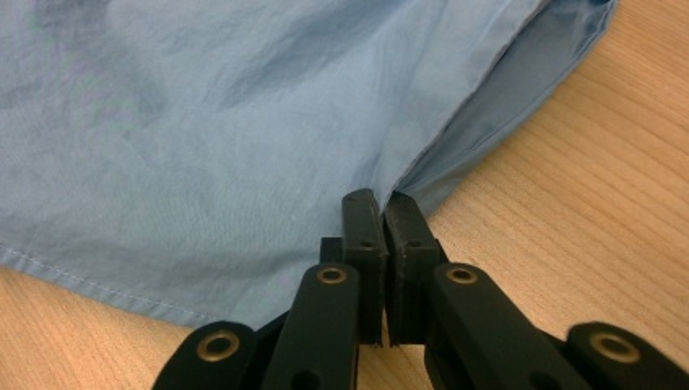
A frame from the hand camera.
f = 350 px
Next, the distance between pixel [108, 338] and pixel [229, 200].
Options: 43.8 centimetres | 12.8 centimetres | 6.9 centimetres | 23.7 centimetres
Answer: 6.9 centimetres
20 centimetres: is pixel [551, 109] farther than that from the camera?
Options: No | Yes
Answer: No
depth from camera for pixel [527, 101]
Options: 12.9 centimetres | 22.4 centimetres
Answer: 12.9 centimetres
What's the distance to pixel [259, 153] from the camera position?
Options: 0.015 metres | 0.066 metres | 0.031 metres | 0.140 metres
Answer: 0.140 metres
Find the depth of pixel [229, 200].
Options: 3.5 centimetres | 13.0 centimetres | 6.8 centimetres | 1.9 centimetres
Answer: 13.0 centimetres
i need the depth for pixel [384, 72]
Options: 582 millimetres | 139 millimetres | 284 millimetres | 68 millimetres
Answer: 139 millimetres
